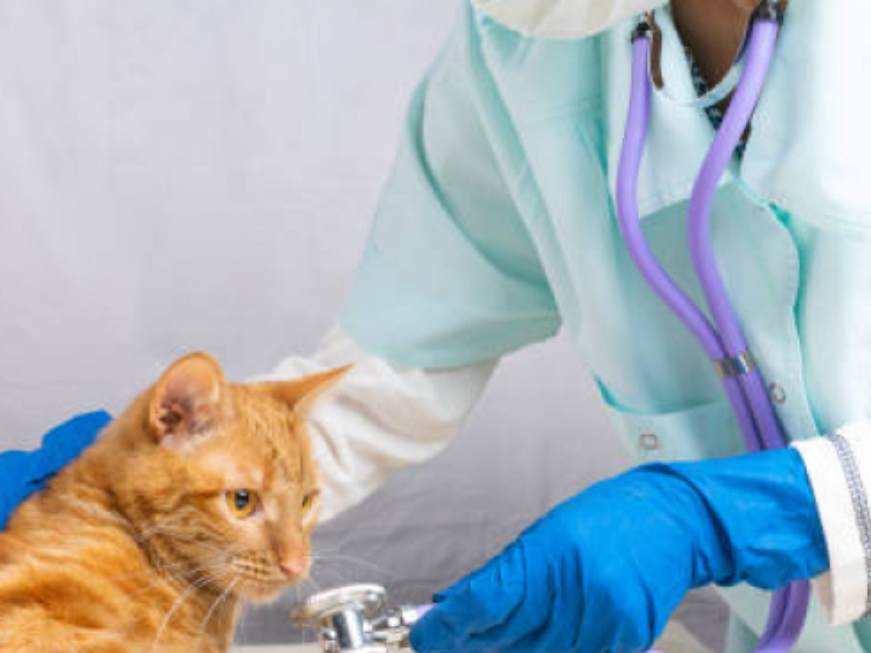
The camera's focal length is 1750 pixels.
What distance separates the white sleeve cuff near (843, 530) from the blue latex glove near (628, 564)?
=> 10.3 cm
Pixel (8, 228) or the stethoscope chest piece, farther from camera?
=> Pixel (8, 228)
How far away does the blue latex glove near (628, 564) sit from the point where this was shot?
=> 81.4 cm
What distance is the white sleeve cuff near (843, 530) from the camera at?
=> 82.1 cm
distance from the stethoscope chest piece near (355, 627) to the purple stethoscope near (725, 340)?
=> 24.1 cm
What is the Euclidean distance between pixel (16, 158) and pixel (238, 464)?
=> 33.5 cm
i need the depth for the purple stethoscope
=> 87.7 cm
